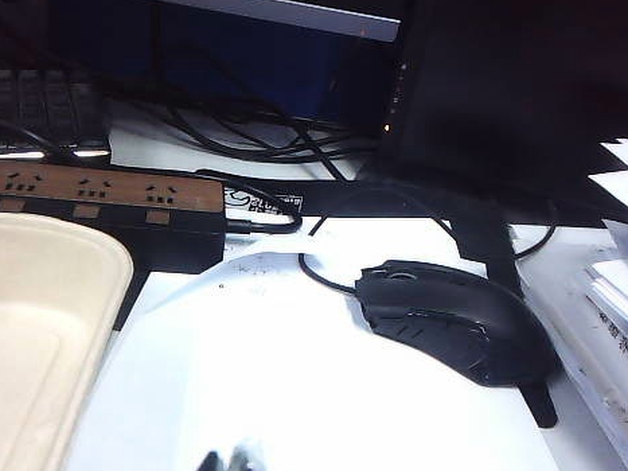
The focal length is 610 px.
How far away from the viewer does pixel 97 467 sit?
0.254 metres

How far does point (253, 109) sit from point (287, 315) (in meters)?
0.294

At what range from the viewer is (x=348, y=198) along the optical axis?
19.12 inches

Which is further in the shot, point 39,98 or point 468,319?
point 39,98

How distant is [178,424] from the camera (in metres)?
0.280

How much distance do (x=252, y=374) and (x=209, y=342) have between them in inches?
1.24

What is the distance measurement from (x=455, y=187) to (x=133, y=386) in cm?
32.6

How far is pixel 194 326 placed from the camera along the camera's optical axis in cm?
33.7

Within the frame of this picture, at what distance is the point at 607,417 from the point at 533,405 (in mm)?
37

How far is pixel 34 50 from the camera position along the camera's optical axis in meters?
0.489

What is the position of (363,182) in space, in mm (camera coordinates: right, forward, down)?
(41, 505, -44)

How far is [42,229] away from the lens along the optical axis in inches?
12.32

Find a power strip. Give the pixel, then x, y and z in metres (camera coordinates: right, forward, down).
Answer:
(61, 197), at (-0.154, 0.366, -0.023)

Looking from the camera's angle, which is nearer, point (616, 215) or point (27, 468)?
point (27, 468)

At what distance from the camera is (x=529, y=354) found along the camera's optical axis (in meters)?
0.353

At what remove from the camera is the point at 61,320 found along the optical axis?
0.318 metres

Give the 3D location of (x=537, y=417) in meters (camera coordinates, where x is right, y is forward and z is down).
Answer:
(0.117, 0.334, 0.096)

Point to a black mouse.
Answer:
(456, 320)

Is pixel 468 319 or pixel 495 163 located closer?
pixel 468 319
